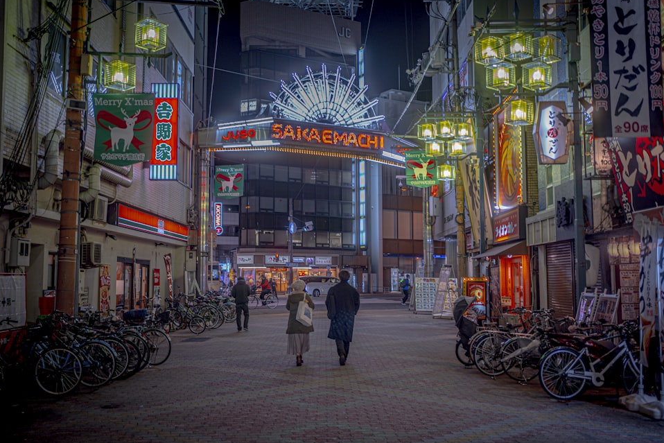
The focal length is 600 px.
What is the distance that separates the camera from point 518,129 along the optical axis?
21.5m

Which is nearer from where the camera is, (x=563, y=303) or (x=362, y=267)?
(x=563, y=303)

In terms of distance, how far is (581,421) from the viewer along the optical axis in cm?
771

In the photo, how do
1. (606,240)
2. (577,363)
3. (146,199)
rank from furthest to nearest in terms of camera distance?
(146,199) > (606,240) > (577,363)

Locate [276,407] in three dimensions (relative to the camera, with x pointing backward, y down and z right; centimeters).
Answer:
(-839, 260, -78)

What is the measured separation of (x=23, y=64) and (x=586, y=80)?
1393cm

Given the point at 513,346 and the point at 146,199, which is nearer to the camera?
the point at 513,346

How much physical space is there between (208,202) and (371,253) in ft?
103

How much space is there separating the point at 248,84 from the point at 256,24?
6.48 meters

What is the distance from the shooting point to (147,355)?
11.7 metres

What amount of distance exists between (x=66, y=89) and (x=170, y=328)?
28.1ft

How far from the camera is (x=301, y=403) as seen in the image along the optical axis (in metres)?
8.63

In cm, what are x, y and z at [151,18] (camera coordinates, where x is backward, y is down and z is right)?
(-1706, -576, -513)

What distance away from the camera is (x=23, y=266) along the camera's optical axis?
13177mm

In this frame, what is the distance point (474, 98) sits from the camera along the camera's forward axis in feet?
89.2

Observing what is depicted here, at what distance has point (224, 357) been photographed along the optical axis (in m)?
13.8

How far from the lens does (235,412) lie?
8068 millimetres

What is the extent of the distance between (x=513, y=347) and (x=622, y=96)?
4724 mm

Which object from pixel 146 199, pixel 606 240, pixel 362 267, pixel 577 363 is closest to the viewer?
pixel 577 363

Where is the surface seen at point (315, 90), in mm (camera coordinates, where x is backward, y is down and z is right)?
(-35515, -7736, -962)

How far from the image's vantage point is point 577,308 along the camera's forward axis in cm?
1345

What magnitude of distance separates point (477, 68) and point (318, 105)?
416 inches

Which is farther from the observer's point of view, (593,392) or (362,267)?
(362,267)
